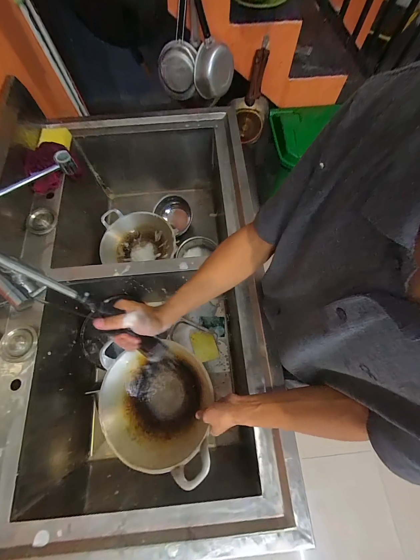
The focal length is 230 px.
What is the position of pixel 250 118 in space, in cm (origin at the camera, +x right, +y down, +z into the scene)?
(21.9, -87.9, 124.6)

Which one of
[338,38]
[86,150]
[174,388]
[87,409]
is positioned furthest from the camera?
[338,38]

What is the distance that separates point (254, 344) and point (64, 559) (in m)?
0.539

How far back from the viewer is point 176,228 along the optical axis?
41.40 inches

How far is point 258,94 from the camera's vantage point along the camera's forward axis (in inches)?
46.77

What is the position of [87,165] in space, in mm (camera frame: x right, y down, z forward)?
(-489, -457, 914)

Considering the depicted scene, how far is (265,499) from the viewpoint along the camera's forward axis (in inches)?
18.16

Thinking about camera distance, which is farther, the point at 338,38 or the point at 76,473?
the point at 338,38

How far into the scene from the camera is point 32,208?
68.2 centimetres

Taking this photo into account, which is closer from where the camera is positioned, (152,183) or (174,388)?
(174,388)

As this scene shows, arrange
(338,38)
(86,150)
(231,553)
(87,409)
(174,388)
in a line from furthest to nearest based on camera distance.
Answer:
(338,38) → (86,150) → (87,409) → (174,388) → (231,553)

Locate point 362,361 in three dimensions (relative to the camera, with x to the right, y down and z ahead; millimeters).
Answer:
(173, 92, 260)

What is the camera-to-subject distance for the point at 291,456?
475mm

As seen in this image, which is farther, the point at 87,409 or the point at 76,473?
the point at 87,409

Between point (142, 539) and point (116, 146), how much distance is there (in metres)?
1.104

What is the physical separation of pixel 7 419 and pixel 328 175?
2.526 ft

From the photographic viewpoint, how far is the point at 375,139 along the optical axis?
0.216 metres

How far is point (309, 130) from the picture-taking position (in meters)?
1.215

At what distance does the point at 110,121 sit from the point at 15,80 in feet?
0.863

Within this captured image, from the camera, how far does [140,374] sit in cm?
61.9

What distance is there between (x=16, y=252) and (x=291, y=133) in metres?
1.320

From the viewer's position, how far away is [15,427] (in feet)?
1.682

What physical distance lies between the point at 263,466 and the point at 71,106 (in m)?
1.464
